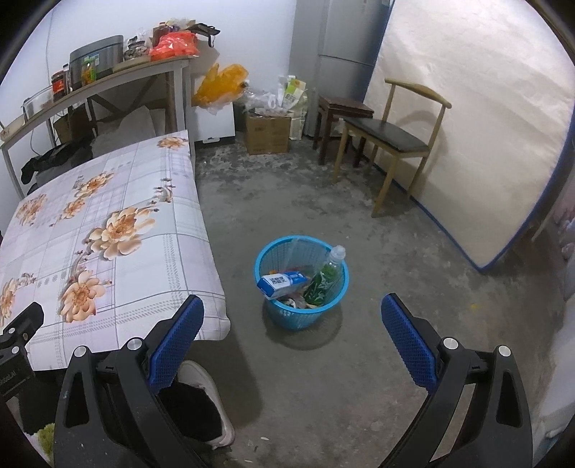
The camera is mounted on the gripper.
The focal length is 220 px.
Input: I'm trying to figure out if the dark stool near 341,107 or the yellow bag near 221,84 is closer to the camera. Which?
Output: dark stool
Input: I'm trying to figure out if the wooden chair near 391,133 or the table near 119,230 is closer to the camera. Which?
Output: table
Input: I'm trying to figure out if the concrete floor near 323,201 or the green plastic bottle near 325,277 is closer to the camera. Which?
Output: green plastic bottle
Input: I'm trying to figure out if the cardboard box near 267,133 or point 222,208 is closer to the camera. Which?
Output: point 222,208
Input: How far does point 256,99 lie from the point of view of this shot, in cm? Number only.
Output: 137.0
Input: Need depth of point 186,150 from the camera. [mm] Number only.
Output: 490
